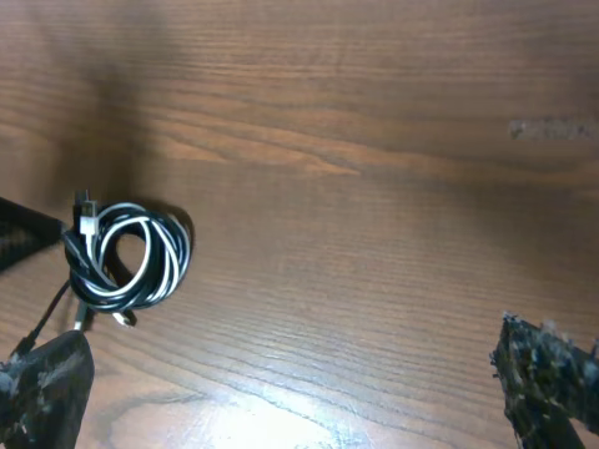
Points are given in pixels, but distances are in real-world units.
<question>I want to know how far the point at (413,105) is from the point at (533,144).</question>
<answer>I'd say 8.5 cm.</answer>
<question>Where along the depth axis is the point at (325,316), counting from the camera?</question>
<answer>Roughly 28.6 cm from the viewpoint.</answer>
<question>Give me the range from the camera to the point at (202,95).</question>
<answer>About 34.8 cm.</answer>
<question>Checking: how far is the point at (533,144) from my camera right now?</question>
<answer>I'd say 27.9 cm.</answer>
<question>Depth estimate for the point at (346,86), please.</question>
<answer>Around 31.9 cm.</answer>
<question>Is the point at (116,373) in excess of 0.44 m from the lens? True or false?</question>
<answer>false</answer>
